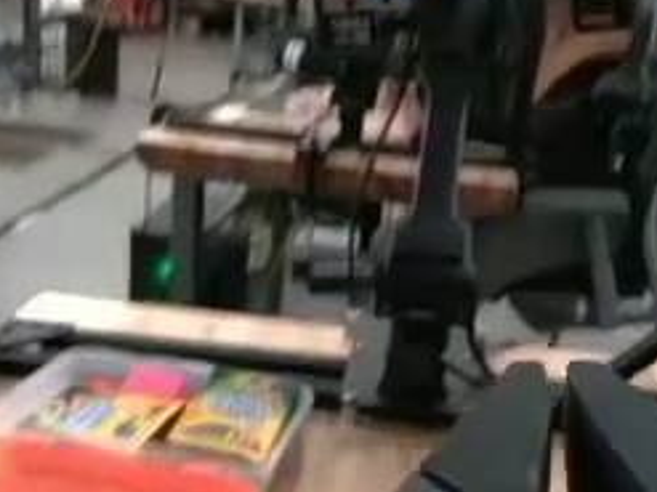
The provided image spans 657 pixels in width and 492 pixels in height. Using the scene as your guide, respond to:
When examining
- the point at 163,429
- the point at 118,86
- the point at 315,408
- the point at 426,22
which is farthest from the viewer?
the point at 118,86

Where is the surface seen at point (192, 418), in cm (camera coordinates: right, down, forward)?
(-10.2, 13.5, 70.2)

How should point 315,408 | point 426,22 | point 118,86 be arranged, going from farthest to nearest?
point 118,86 > point 315,408 > point 426,22

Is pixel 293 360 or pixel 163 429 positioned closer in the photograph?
pixel 163 429

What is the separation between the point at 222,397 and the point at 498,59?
1.218ft

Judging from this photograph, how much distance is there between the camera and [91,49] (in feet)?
19.28

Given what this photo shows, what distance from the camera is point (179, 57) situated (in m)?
5.75

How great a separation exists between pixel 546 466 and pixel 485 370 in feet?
2.47

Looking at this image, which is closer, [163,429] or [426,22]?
[426,22]

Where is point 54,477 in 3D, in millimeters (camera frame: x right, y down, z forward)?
(-192, 167, 663)

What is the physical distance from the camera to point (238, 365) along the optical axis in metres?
0.86

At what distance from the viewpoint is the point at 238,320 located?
0.96 m

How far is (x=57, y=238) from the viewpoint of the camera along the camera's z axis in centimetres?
393.2

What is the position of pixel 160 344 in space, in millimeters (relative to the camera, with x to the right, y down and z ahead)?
(-156, 95, 872)

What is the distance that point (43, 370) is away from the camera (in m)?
0.77

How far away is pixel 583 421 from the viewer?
8.7cm

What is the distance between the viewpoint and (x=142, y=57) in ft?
19.05

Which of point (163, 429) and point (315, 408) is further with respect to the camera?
point (315, 408)

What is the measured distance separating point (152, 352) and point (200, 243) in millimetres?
1294

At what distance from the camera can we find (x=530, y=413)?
84 mm

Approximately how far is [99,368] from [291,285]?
222.2 cm

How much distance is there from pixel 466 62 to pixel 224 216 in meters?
1.79

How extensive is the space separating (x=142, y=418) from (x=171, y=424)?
0.081ft
